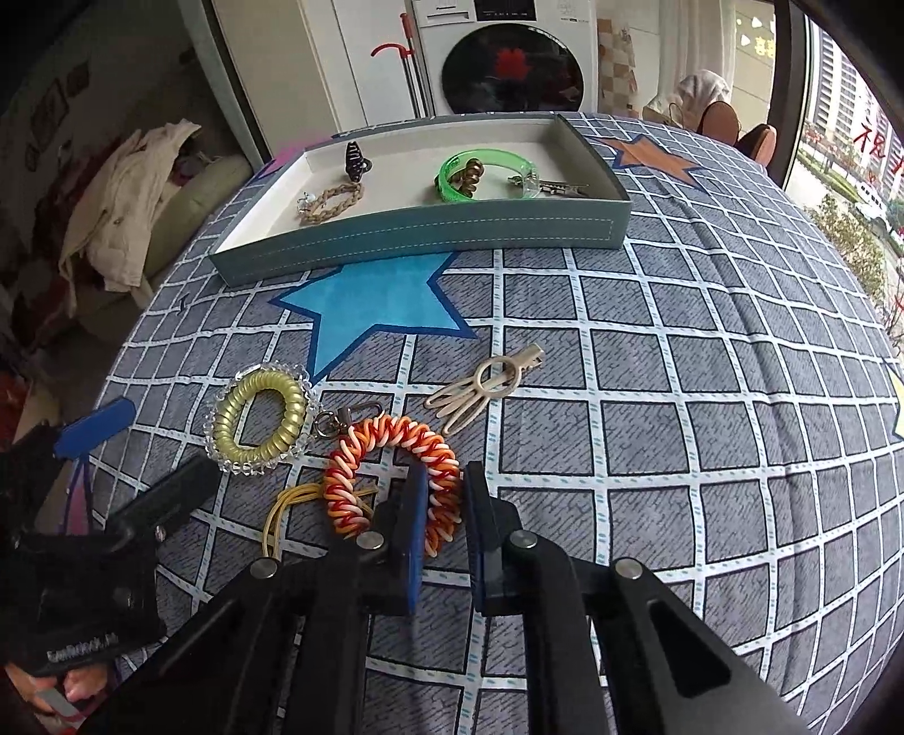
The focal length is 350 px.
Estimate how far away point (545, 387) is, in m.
0.146
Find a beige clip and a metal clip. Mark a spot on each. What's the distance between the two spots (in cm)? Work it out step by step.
Beige clip: at (463, 399), depth ≈ 14.7 cm
Metal clip: at (331, 424), depth ≈ 15.1 cm
Difference in the image plane ≈ 6.0 cm
Depth difference = 15.1 - 14.7 = 0.4 cm
Total distance = √(difference in the image plane² + depth difference²) = √(6.0² + 0.4²) = 6.0 cm
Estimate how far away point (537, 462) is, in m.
0.128
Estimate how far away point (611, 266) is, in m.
0.179
